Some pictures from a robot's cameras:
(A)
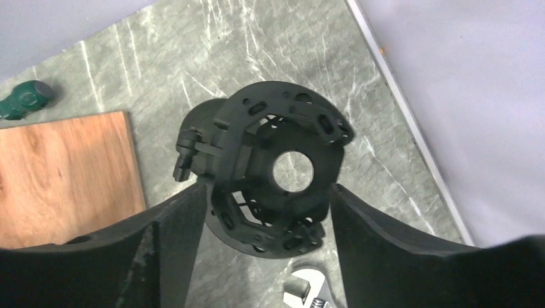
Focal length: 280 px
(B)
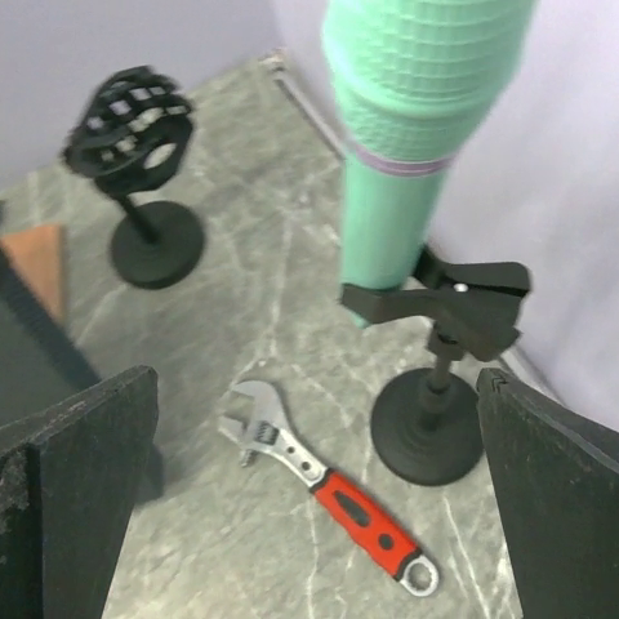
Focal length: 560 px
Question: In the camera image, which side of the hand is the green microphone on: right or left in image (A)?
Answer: Left

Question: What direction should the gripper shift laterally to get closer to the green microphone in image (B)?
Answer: Right

